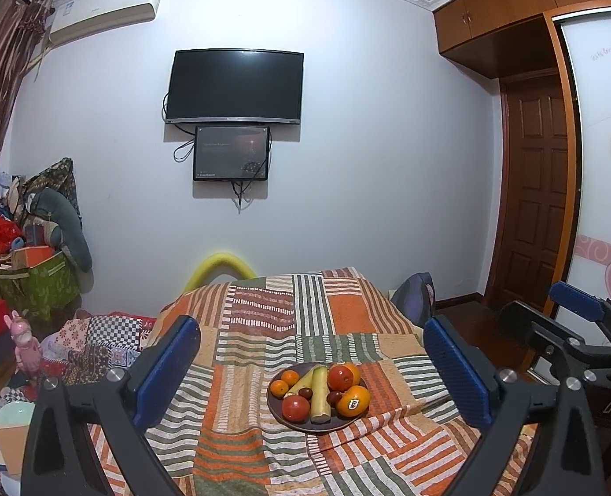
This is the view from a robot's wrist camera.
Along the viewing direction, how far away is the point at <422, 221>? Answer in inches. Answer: 68.7
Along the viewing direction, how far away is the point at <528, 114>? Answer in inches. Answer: 53.4
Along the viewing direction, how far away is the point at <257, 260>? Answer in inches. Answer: 60.3
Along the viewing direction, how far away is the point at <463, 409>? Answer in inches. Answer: 2.8
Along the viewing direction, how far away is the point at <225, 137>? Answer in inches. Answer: 48.9
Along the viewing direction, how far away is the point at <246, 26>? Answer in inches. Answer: 45.4
